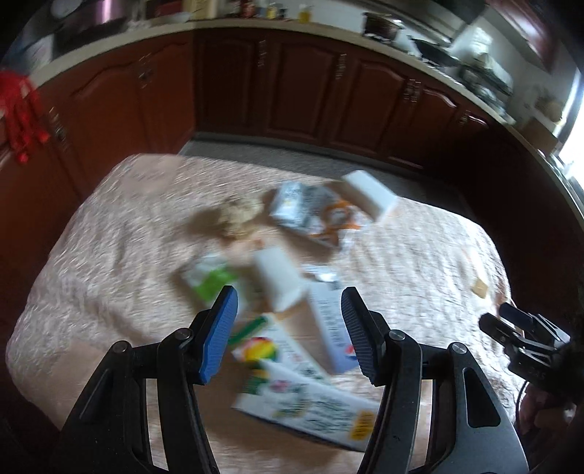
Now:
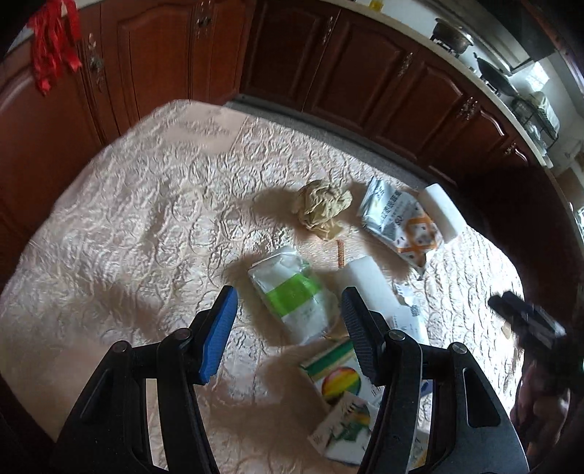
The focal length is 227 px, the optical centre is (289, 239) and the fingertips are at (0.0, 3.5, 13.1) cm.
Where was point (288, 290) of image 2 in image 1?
[211, 283]
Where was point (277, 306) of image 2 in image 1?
[203, 295]
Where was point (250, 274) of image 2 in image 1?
[184, 276]
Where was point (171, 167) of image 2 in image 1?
[127, 211]
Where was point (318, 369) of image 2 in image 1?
[236, 340]
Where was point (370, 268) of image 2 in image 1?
[273, 255]
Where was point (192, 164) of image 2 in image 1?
[142, 206]
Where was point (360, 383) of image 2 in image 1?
[276, 350]
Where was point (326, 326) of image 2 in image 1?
[247, 307]
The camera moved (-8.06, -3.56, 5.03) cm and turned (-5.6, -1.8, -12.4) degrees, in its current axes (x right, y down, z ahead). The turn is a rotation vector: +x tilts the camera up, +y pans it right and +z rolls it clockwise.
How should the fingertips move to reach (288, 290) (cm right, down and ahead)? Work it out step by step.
Match in image 1: (211, 283)
Lens distortion: too large to triangulate
Depth: about 17.6 cm
Right of the camera = (x - centre x) * depth / focal length = (288 - 289) * 17.6 / 227 = -0.1 cm
Down from the camera = (y - centre y) * depth / focal length = (290 - 239) * 17.6 / 227 = 4.0 cm
From the fingertips = (right, down, depth) - fingertips = (-0.1, 4.0, 17.6) - (0.0, 3.5, 13.1) = (-0.1, 0.5, 4.5) cm
Is that point where the fingertips would close? no
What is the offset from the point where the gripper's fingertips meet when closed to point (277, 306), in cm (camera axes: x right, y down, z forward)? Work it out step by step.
Match in image 1: (203, 295)
Lens distortion: too large to triangulate
Depth: about 17.2 cm
Right of the camera: about -0.9 cm
Down from the camera: about 5.3 cm
From the fingertips = (right, down, depth) - fingertips = (-0.9, 5.3, 17.2) - (0.0, 3.5, 13.1) = (-0.9, 1.8, 4.1) cm
Is that point where the fingertips would close? no
